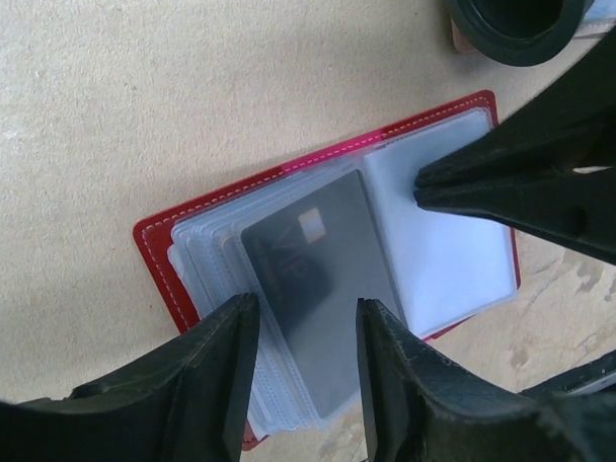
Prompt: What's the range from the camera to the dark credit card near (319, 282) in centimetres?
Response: About 16.5 centimetres.

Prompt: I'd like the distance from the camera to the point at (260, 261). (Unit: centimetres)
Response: About 15.1 centimetres.

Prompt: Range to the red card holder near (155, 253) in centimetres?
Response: About 15.3 centimetres.

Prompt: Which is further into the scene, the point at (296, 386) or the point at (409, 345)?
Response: The point at (296, 386).

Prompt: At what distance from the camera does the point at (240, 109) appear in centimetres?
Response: About 16.0 centimetres.

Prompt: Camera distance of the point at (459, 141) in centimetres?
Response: About 18.2 centimetres.

